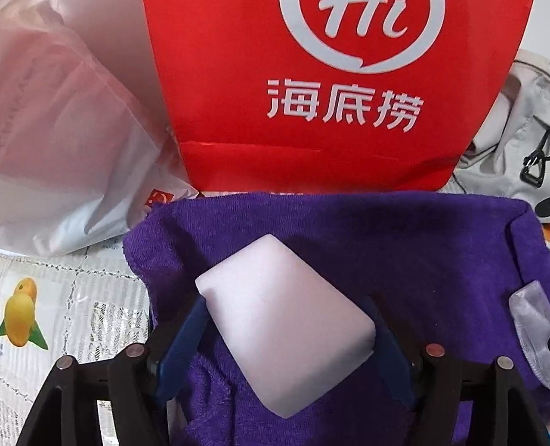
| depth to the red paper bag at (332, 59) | 11.8 cm |
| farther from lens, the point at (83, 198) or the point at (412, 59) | The point at (83, 198) |
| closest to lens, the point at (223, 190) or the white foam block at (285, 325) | The white foam block at (285, 325) |
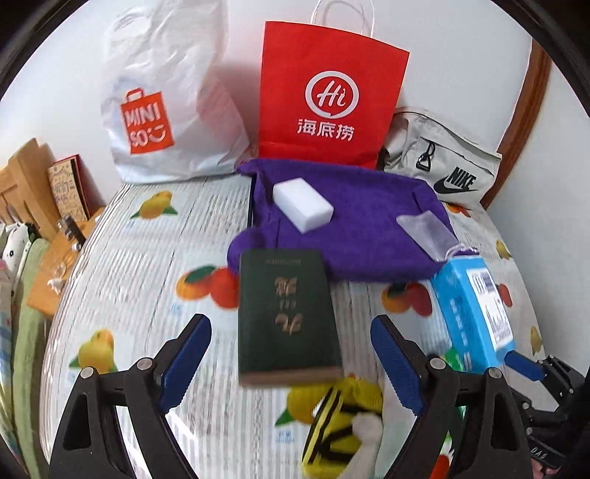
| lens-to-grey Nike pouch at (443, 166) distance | 36.1 cm |
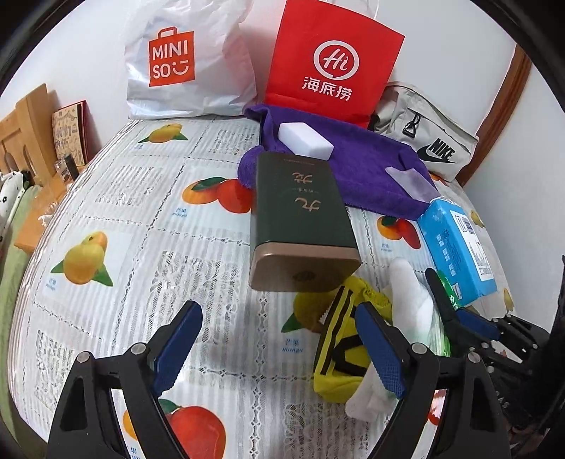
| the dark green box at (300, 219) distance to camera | 15.9 cm |
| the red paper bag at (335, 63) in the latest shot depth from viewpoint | 28.4 cm |
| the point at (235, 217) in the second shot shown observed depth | 31.1 cm |
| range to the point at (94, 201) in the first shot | 14.7 cm |
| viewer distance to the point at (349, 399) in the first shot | 12.9 cm |
